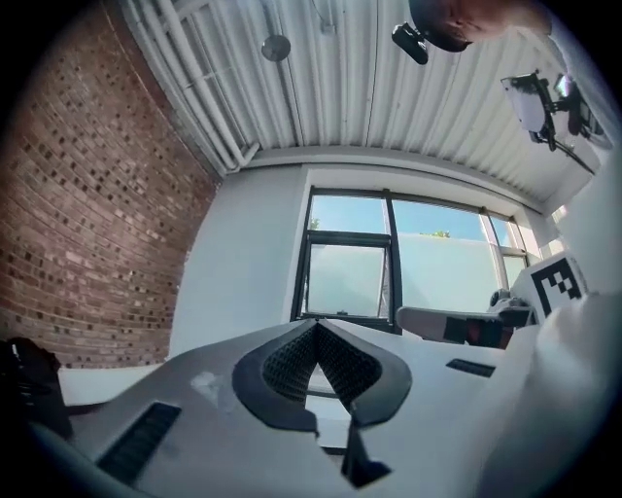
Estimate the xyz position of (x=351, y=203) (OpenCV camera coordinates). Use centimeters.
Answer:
(46.0, -54.7, 174.6)

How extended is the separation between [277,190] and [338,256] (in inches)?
38.00

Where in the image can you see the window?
(350,277)

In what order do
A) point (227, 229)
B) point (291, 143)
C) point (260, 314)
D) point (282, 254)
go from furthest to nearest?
1. point (291, 143)
2. point (227, 229)
3. point (282, 254)
4. point (260, 314)

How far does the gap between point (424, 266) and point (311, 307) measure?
1319 mm

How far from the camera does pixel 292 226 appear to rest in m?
1.267

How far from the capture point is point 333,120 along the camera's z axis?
1238mm

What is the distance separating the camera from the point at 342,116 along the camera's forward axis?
1172 millimetres

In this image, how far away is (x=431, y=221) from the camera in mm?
1551

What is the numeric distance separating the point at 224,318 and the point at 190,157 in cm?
160.5

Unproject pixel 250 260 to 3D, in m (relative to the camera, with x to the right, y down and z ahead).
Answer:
(-0.539, 0.103, 1.183)

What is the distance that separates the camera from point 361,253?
153.8 centimetres

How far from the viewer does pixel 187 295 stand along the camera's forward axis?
1109 millimetres

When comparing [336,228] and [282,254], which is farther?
[336,228]

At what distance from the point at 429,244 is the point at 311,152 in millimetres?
1707

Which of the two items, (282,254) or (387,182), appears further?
(387,182)

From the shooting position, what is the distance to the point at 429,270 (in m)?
1.331

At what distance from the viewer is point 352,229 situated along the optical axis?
161.6 centimetres
